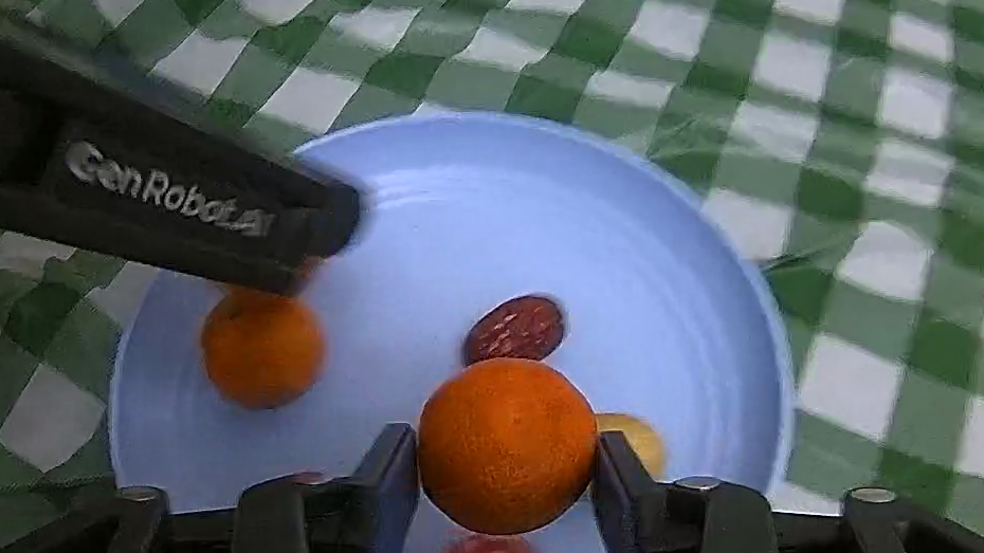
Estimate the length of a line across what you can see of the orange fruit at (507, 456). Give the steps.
Actual size ~ 3.1 cm
Edge pixels: (507, 358), (507, 534)
Size in pixels = 534 - 358 = 176 px
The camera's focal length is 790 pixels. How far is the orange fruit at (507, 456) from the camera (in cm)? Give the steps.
Distance from the camera = focal length * actual size / size in pixels = 790 * 3.1 / 176 = 13.9 cm
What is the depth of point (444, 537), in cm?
21.0
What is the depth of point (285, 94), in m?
0.325
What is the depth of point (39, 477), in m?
0.209
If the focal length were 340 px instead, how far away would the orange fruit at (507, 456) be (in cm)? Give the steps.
Distance from the camera = focal length * actual size / size in pixels = 340 * 3.1 / 176 = 6.0 cm
